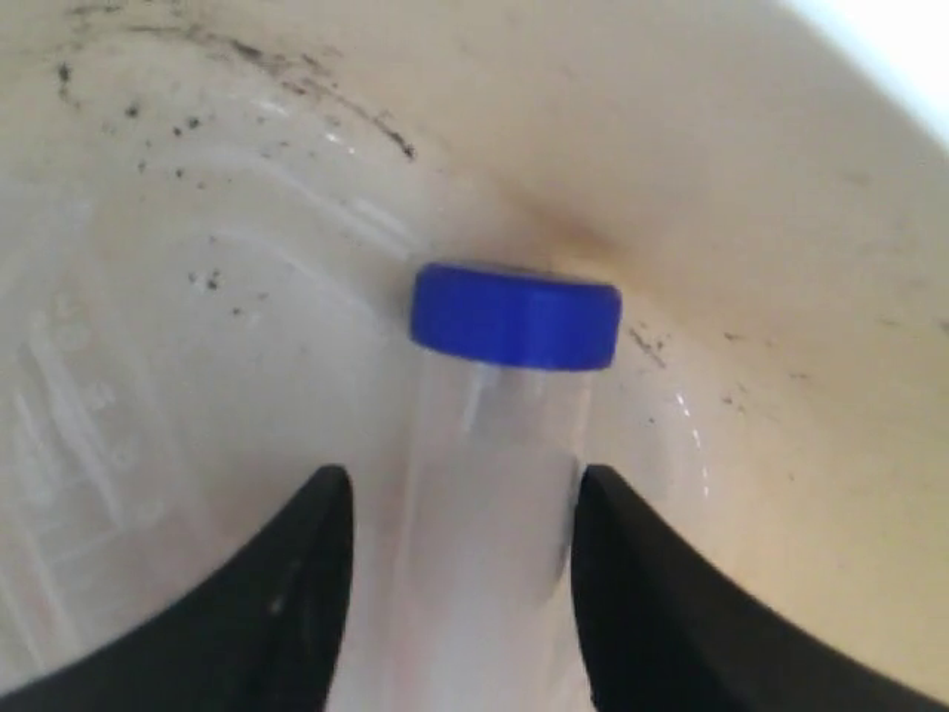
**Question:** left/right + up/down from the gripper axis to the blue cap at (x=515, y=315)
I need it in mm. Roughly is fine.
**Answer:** 7 mm right / 36 mm up.

